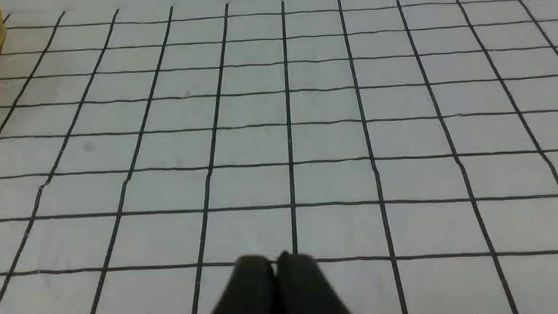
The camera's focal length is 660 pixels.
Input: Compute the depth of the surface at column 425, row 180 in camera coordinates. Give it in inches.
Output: approximately 14.5 inches
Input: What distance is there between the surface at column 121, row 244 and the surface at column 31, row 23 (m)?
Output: approximately 0.297 meters
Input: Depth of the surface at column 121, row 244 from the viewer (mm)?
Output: approximately 335 millimeters
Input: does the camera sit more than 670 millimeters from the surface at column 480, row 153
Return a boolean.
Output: false
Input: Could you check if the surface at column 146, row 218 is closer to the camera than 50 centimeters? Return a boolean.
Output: true
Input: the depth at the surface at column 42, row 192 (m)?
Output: approximately 0.371 meters
